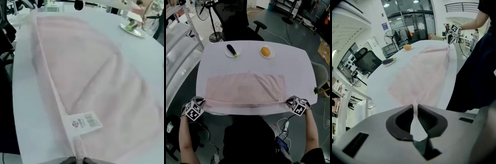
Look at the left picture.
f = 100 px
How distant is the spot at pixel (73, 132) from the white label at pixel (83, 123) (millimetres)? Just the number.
26

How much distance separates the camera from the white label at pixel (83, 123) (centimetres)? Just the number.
17

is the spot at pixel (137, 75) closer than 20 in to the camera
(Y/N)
Y.

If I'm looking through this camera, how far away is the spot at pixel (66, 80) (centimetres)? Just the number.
23

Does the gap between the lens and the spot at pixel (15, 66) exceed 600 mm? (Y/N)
N.

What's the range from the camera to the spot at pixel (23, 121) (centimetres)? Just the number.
16

